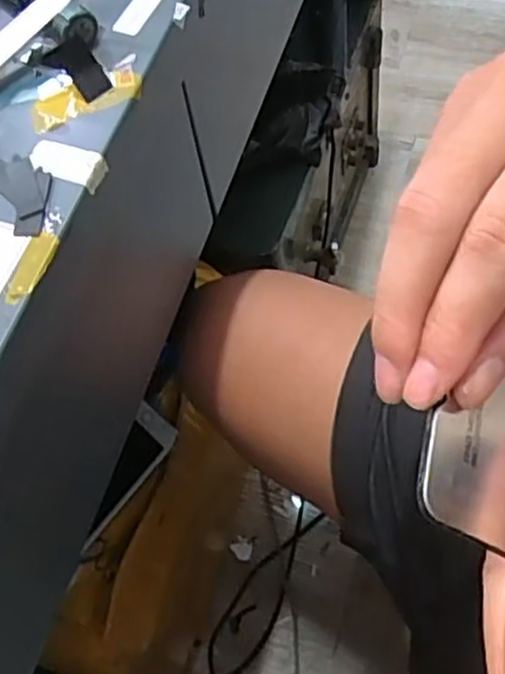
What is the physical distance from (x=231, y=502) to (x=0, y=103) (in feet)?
2.345

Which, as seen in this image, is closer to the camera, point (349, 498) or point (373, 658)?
point (349, 498)

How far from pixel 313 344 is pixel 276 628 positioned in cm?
52.4

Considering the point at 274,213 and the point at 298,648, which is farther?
the point at 298,648

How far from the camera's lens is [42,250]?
9.97 inches

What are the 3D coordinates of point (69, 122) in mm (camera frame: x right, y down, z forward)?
(-73, -85, 278)

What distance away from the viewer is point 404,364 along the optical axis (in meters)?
0.223

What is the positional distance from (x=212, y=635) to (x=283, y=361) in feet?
1.737

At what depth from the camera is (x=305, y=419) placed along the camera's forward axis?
45.3 centimetres

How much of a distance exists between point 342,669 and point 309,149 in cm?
56.6

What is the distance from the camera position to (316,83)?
723 mm

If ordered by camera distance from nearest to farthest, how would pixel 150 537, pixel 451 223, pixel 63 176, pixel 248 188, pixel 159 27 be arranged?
pixel 451 223
pixel 63 176
pixel 159 27
pixel 150 537
pixel 248 188

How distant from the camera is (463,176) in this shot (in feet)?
0.666

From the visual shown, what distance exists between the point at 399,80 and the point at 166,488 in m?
0.884

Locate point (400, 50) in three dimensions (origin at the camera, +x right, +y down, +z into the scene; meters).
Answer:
(0.271, -0.520, 1.267)

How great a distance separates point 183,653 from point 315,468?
51.1 cm

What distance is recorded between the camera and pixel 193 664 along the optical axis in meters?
0.873

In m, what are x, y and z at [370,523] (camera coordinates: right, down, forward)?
(0.070, 0.108, 0.458)

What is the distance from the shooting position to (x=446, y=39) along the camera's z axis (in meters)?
1.264

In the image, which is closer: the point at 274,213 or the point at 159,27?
the point at 159,27

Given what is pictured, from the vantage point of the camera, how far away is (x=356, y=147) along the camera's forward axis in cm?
95.0

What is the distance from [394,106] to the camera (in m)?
1.200

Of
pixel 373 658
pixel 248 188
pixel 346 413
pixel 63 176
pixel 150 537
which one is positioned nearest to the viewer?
pixel 63 176
